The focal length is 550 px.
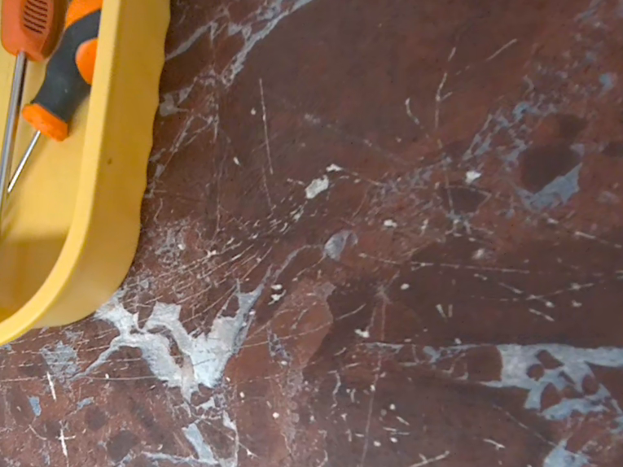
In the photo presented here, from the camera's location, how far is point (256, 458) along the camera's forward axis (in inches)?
7.99

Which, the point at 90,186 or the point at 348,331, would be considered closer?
the point at 90,186

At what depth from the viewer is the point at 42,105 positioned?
21.6cm

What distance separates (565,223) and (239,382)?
12.1 cm

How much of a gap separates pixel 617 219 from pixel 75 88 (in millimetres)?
197

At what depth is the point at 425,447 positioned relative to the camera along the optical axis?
19.9 centimetres

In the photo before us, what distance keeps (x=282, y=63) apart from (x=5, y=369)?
169mm

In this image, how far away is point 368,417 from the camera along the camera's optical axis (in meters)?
0.202

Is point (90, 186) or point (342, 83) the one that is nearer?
point (90, 186)

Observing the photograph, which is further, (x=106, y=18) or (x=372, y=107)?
(x=372, y=107)

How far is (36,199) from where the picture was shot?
226 millimetres

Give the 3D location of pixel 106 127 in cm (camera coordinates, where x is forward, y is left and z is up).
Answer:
(16.2, 6.2, 3.0)

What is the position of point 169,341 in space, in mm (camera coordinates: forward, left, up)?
(214, 58, -41)

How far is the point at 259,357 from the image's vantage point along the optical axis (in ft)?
0.688

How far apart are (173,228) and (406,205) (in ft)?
0.292

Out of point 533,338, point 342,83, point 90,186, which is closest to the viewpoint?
point 90,186

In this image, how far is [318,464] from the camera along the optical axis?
201mm

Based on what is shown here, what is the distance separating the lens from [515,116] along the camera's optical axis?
0.708 feet

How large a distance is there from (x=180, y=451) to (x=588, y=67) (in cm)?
18.9

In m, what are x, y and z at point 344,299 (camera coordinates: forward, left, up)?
(0.211, -0.010, -0.024)

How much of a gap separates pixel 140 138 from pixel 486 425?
0.155 meters

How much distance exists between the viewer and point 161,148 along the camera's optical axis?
8.99 inches

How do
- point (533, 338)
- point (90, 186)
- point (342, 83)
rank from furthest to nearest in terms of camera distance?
point (342, 83) → point (533, 338) → point (90, 186)
